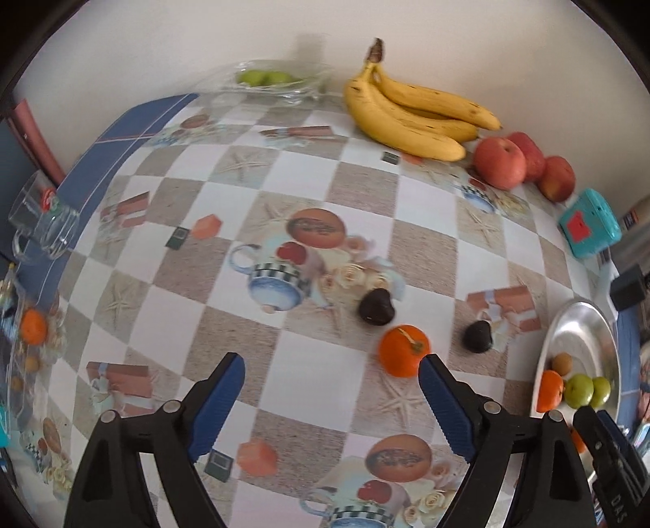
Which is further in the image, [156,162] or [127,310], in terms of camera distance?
[156,162]

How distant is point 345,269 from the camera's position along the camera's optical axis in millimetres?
202

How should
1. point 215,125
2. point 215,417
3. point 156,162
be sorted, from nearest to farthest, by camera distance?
point 215,417
point 156,162
point 215,125

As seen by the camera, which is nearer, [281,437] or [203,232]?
[281,437]

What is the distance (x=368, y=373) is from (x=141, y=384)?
18.7 cm

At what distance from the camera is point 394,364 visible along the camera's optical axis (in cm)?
15.3

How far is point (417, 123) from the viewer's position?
253 millimetres

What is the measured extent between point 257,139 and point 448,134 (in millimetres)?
241

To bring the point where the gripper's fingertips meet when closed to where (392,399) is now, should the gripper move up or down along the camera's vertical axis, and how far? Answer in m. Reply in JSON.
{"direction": "down", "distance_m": 0.048}

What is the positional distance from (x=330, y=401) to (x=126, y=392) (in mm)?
177

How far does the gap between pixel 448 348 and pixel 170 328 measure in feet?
0.747

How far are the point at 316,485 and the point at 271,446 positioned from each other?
0.043m

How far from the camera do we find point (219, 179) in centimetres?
23.1

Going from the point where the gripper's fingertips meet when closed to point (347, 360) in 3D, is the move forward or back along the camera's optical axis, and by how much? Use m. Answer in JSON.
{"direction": "forward", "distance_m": 0.045}

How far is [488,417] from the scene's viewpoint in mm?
62

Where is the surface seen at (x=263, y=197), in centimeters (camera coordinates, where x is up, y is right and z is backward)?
(8.6, -6.4, -22.5)

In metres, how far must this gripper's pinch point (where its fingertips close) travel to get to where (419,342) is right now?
0.062

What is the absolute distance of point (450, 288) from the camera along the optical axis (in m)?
0.199

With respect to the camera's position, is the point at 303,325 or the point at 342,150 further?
the point at 342,150

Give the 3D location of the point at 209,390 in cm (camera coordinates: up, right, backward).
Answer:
(-3.7, -4.3, -7.7)

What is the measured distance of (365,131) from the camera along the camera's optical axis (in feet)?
0.852

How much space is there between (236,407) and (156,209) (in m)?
0.220

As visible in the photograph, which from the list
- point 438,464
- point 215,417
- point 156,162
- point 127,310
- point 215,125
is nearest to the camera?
point 215,417

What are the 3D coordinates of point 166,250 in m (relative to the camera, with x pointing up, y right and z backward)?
(0.034, -0.156, -0.201)

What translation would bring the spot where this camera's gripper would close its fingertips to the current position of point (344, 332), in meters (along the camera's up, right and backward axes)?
(0.000, 0.011, -0.053)

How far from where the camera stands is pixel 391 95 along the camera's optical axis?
24.7cm

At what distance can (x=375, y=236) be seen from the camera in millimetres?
213
